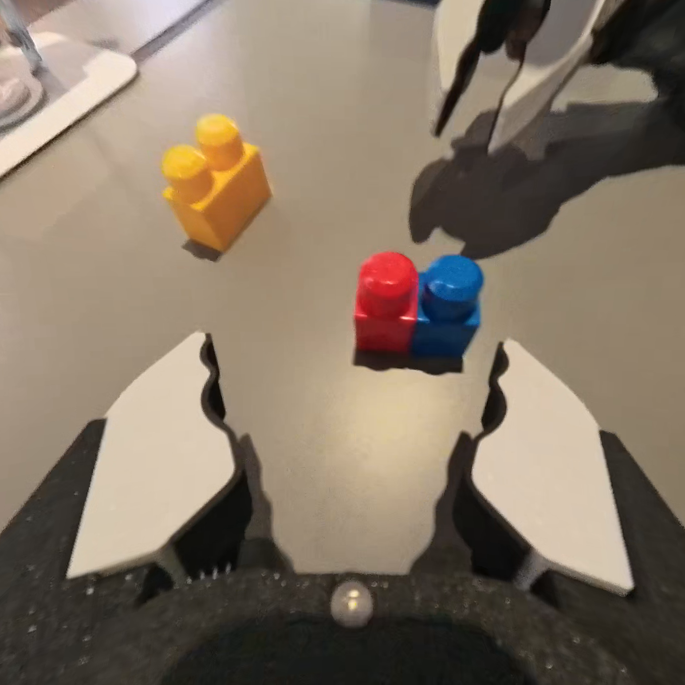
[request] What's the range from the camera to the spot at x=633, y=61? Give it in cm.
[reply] 23.2
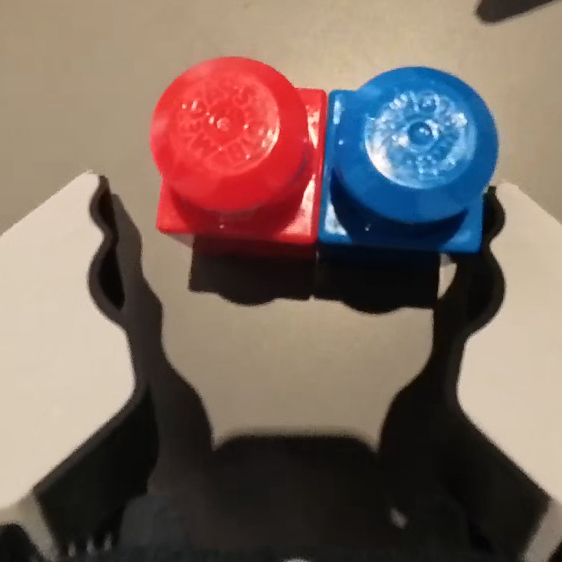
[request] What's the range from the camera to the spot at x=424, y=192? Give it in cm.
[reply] 8.6
